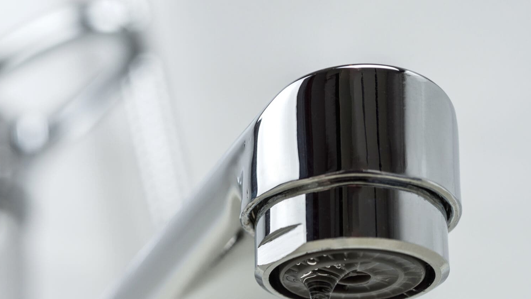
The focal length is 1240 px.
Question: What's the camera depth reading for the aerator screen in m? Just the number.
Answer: 0.152

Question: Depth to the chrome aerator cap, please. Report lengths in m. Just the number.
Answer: 0.141

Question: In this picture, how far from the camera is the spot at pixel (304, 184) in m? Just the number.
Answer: 0.143

